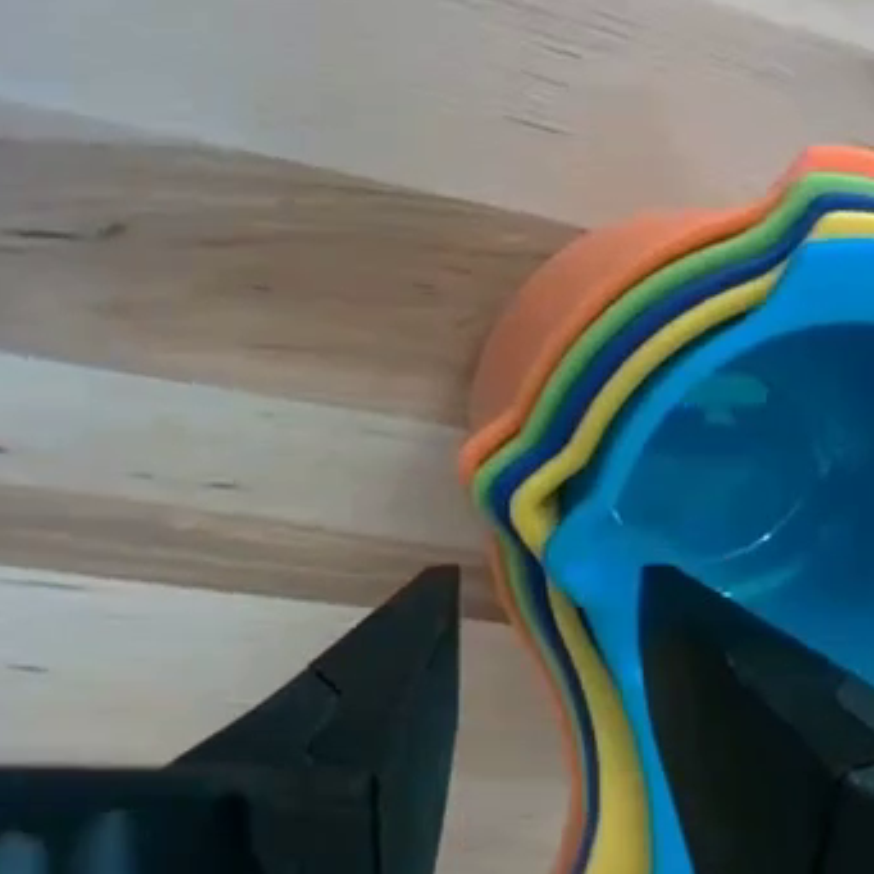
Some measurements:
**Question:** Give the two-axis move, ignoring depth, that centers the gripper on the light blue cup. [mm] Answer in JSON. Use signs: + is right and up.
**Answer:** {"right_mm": 47, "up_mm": 3}

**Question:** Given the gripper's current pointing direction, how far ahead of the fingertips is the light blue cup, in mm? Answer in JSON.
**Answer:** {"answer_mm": 42}

